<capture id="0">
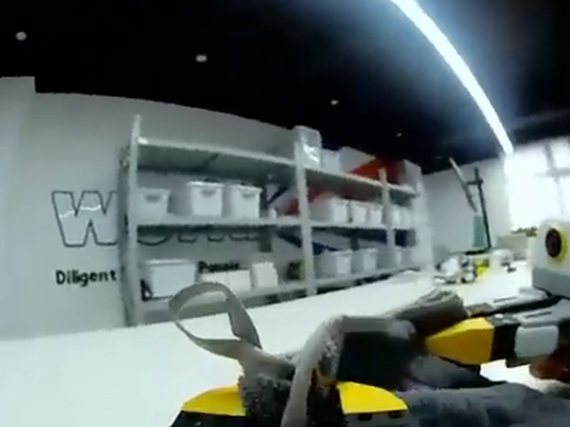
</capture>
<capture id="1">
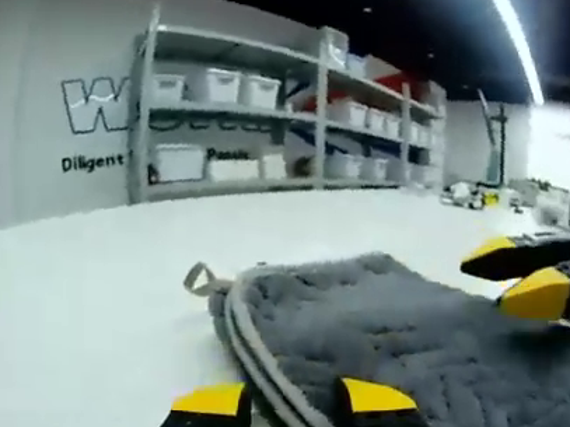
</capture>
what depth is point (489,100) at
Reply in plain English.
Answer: Point (489,100) lies at roughly 4.8 m from the camera.
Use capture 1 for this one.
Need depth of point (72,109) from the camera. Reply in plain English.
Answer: Point (72,109) appears at a camera distance of 1.8 m.
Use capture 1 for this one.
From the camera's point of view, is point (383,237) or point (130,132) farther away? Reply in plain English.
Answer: Of point (130,132) and point (383,237), the one with the larger depth is point (130,132).
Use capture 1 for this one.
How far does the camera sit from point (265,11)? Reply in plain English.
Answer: The distance from the camera to point (265,11) is 2.8 m.
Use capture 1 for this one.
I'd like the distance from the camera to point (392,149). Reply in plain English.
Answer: The estimated depth of point (392,149) from the camera is 4.2 m.
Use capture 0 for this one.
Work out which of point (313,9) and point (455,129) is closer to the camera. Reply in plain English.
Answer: Of point (313,9) and point (455,129), the camera is closer to point (313,9).
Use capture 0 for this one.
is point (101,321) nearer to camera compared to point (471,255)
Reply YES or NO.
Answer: NO
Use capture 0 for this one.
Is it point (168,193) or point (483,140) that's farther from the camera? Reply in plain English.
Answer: Of the two, point (168,193) and point (483,140), the farther is point (483,140).
